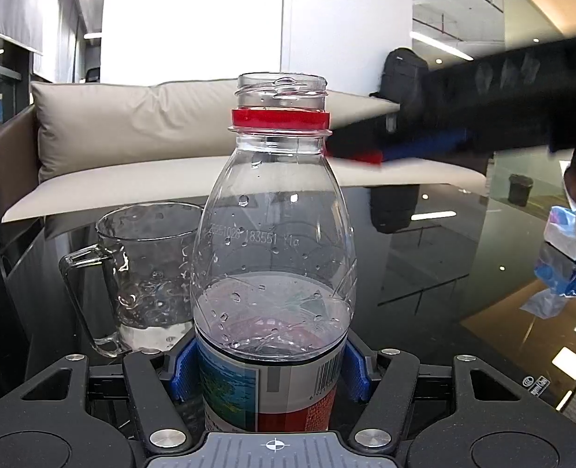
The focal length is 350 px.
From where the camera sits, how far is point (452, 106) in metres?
0.126

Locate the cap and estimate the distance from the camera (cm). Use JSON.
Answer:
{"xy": [365, 156], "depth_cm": 17.3}

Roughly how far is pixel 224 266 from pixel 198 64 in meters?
1.824

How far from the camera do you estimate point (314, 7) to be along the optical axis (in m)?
1.790

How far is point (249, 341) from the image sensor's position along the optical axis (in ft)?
0.340

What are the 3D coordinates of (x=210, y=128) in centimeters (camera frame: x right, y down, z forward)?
(-33.7, -47.0, 146.8)

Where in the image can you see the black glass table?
[438,273]

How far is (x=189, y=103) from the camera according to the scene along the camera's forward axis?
55.12 inches

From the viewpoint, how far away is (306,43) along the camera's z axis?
185.8 centimetres

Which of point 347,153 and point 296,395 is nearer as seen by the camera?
point 296,395

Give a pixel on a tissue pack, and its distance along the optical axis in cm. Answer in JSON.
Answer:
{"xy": [561, 231], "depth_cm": 52.5}

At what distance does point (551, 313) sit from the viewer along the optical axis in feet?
1.048

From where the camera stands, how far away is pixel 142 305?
208mm

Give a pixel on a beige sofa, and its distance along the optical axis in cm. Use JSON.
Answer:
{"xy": [139, 133], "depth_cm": 129.9}

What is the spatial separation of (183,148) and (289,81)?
1422mm

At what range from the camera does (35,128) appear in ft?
3.777

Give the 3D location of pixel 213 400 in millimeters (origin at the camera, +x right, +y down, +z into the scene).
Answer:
(-27, 62, 117)

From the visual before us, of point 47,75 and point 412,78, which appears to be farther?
point 47,75

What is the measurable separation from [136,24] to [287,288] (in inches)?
72.62

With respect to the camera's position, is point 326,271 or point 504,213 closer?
point 326,271

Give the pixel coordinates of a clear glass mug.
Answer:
[144, 273]

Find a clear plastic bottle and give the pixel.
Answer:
(274,235)

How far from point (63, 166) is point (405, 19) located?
7.699 ft
